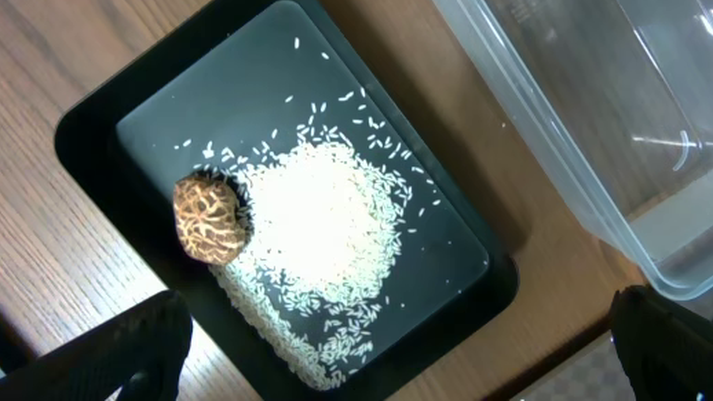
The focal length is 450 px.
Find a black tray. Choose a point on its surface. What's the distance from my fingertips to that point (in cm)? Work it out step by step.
Where the fingertips would meet: pixel (398, 312), depth ≈ 9.5 cm
Black tray: pixel (183, 97), depth ≈ 31.2 cm
Ahead = object depth − fingertip depth = 31.2 − 9.5 = 21.7 cm
Right of the fingertips ≈ -15.3 cm
Down from the fingertips ≈ -7.4 cm
Straight-line distance = √(ahead² + right² + down²) = √(21.7² + (-15.3)² + (-7.4)²) = 27.6 cm
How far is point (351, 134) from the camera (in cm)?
32.1
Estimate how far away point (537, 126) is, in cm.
25.3
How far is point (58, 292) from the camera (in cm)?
31.7
